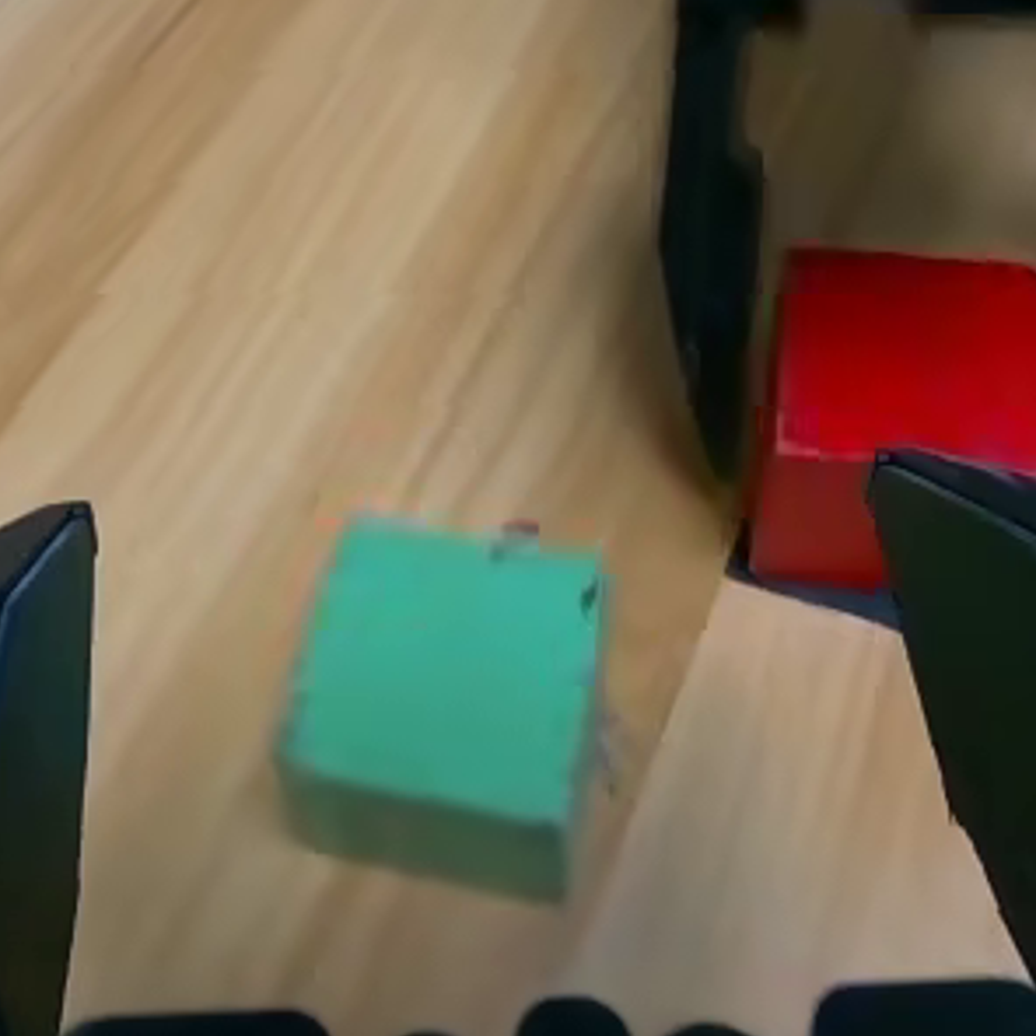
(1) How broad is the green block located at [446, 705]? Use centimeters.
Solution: 4.3
